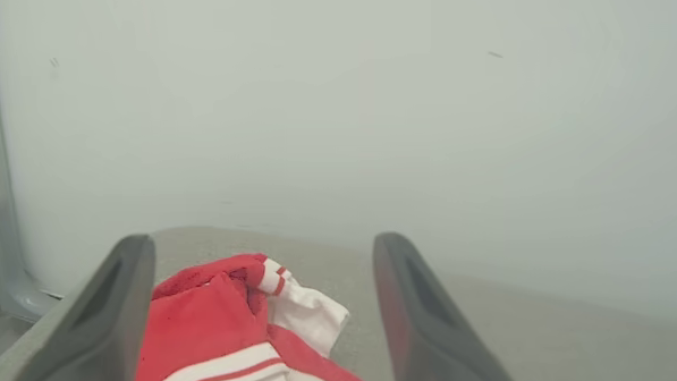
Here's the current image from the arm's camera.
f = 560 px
- Verify: point (642, 111) has smaller depth from the camera than point (130, 135).
(1) Yes (2) No
- (1)
- what's the real distance point (5, 174) to point (642, 111)
(1) 41 centimetres (2) 81 centimetres
- (2)
- Q: distance between point (130, 135) and point (453, 134)?
(1) 40 centimetres (2) 58 centimetres
- (1)
- What depth does the camera see point (453, 134) at?
(1) 61 centimetres (2) 129 centimetres
- (1)
- For this photo, is point (5, 174) or point (530, 145) closer to the camera?
(1) point (530, 145) (2) point (5, 174)
- (1)
- depth from camera for point (498, 199)
(1) 125 centimetres (2) 63 centimetres
- (2)
- Report the depth value at point (145, 31).
(1) 65 centimetres (2) 38 centimetres (3) 109 centimetres (4) 184 centimetres
- (1)
